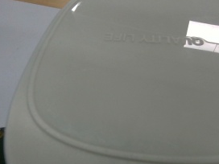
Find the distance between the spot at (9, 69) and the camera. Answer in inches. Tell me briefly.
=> Roughly 8.7 inches.
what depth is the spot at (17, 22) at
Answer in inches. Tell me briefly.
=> The camera is 11.0 inches from the spot at (17, 22).
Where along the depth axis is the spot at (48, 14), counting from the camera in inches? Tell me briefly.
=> Roughly 11.2 inches.
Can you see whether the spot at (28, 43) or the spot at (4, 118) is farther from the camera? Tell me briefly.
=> The spot at (28, 43) is more distant.
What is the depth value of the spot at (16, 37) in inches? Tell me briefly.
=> The spot at (16, 37) sits about 10.2 inches away.
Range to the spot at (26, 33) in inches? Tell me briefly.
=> The camera is 10.3 inches from the spot at (26, 33).
